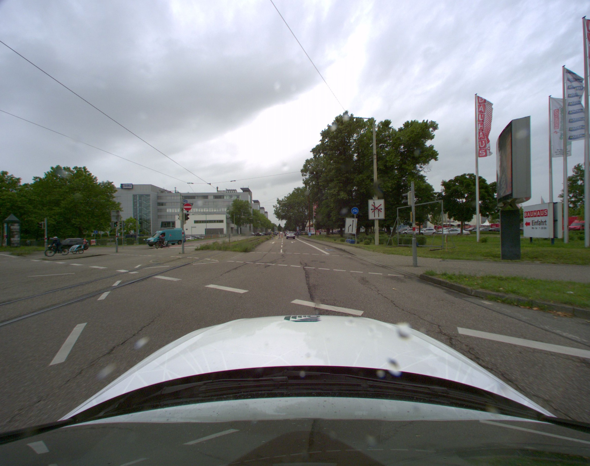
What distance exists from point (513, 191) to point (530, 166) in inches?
36.2

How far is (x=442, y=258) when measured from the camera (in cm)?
1047

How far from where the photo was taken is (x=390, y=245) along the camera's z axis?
16.9 metres

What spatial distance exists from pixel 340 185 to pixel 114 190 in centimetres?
4645

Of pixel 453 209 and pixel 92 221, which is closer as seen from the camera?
pixel 453 209

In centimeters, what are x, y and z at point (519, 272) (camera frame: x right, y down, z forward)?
(695, 128, 698)

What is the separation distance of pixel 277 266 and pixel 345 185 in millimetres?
33027

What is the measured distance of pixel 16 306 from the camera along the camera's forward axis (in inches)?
181

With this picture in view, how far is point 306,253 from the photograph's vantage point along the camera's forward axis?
14.4 meters

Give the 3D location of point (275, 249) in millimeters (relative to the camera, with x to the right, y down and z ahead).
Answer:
(-1928, 1428, 17871)

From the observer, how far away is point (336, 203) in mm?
37606

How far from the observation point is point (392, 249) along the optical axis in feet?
45.6

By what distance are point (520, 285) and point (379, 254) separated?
768 centimetres

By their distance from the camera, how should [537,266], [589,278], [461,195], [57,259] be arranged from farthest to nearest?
[461,195], [57,259], [537,266], [589,278]

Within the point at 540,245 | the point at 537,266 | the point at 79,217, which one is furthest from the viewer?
the point at 79,217

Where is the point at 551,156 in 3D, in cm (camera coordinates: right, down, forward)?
(2060, -603, 1800)

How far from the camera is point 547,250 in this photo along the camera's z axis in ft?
33.1

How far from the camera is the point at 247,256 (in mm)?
13191

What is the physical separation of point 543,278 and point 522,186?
3.93 meters

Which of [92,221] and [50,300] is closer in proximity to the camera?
[50,300]

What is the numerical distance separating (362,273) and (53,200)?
5942 cm

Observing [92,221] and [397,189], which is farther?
[92,221]

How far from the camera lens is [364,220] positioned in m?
38.4
